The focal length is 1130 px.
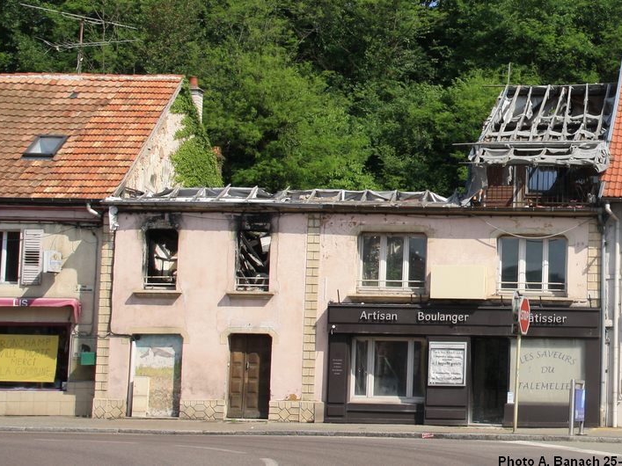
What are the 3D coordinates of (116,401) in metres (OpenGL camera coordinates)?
(-4.91, -4.25, -28.43)

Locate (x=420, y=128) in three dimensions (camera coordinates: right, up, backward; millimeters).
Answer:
(4976, 4718, -50885)

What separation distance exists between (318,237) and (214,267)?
109 inches

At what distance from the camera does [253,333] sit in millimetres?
28303

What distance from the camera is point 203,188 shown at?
1171 inches

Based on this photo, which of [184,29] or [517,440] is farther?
[184,29]

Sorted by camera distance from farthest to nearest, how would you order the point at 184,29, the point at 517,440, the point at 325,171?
the point at 184,29, the point at 325,171, the point at 517,440

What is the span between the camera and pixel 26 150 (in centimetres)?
3114

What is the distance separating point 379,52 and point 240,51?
30.7 ft

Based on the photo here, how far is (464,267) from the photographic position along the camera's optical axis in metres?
27.2

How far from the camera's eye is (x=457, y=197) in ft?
93.6

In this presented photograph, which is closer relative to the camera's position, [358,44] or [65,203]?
[65,203]

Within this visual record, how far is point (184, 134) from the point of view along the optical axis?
34.5 m

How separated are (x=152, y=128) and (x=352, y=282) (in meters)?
7.59

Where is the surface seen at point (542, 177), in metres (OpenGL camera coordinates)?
(5.92, 1.43, -28.77)

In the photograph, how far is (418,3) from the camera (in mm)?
62975

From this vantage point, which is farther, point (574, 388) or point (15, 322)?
point (15, 322)

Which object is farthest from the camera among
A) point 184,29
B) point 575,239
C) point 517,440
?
point 184,29

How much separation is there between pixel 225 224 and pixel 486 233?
6559 mm

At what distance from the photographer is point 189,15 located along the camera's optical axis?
54713mm

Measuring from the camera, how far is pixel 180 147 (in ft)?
113

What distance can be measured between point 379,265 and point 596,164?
5.85 meters

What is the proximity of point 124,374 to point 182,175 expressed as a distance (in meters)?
8.06
